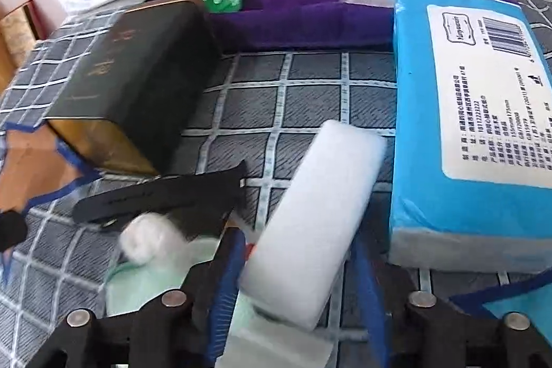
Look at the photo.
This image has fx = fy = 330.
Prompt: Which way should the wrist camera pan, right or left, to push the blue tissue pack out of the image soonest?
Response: Left

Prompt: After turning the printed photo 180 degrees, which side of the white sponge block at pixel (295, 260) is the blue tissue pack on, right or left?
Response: Left

